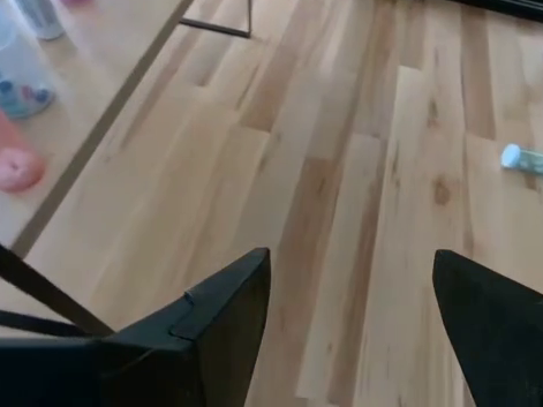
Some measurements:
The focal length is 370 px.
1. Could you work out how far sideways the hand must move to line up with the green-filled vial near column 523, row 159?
0.216 m right
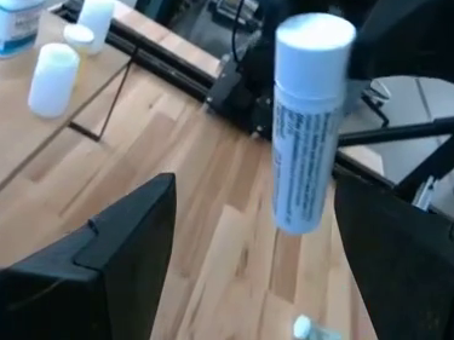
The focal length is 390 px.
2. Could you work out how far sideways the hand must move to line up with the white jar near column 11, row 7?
0.207 m left
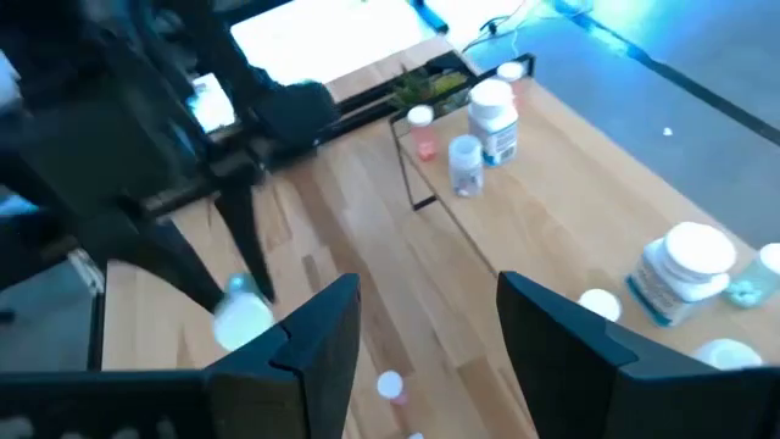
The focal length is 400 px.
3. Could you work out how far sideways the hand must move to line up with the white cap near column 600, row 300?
0.131 m right
